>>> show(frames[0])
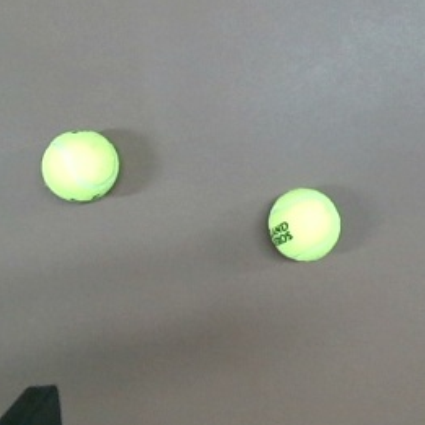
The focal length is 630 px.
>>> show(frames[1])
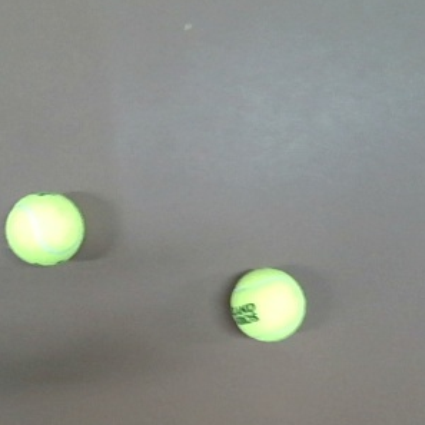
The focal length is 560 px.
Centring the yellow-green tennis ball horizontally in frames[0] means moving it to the left.
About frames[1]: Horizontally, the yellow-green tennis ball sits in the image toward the left.
